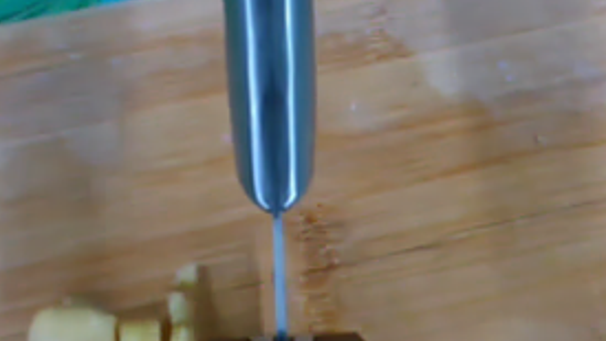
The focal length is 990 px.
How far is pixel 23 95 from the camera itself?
309 mm

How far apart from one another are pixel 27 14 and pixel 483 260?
0.549ft

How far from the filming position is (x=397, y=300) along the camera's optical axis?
0.298 meters

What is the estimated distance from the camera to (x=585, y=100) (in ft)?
0.997

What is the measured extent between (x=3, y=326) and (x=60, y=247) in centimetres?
2.8

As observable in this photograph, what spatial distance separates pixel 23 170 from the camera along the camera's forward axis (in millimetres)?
305

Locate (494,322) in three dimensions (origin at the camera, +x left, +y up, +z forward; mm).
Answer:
(-56, -44, 297)

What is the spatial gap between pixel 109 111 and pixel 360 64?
0.079 m

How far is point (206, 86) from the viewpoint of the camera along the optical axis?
30.8cm

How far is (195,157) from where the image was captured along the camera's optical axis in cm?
30.5

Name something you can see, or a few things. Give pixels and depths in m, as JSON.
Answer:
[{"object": "board", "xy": [571, 126], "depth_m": 0.303}]

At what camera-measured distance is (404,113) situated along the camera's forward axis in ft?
0.999

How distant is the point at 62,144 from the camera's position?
1.005 feet

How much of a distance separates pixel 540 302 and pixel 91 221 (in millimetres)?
136

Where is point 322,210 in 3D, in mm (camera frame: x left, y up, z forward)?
(-6, -12, 302)
